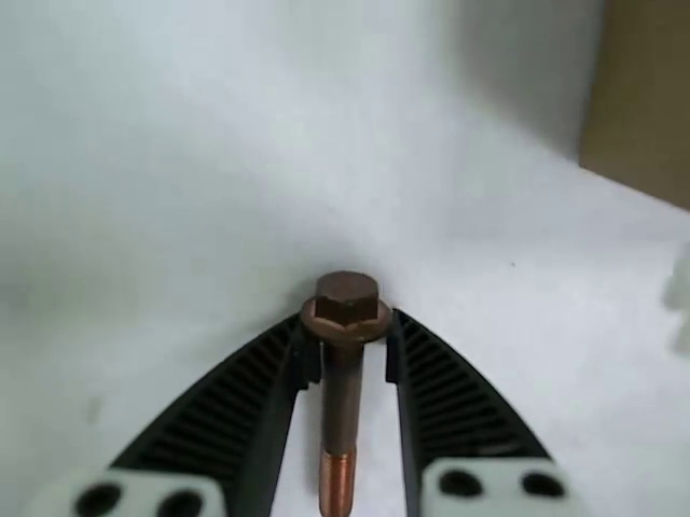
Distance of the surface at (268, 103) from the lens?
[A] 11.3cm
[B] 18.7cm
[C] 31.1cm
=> A
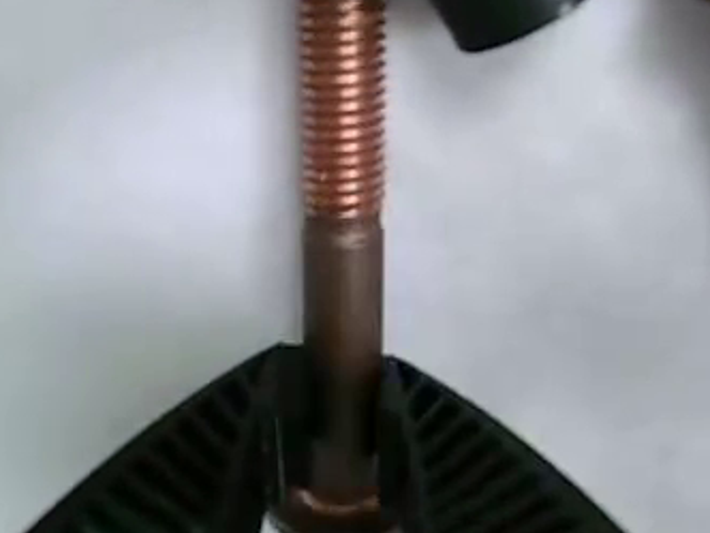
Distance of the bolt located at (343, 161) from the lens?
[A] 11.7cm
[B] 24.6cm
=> A
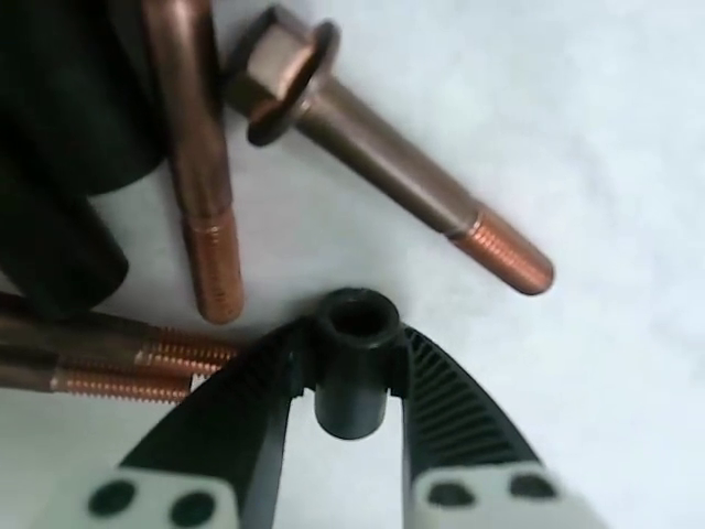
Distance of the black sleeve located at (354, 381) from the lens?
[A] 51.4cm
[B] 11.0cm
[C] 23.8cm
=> B
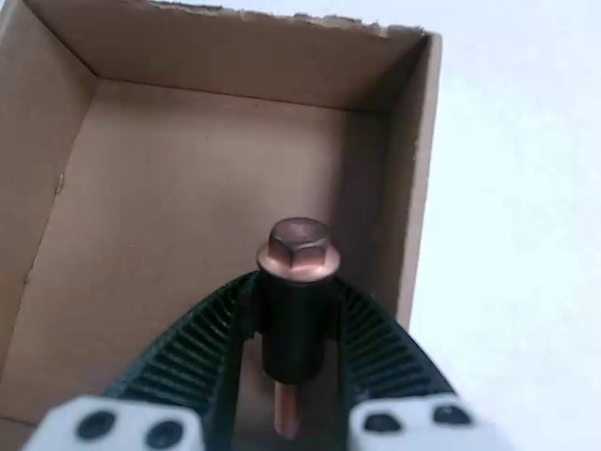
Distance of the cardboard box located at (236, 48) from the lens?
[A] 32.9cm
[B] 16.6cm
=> B
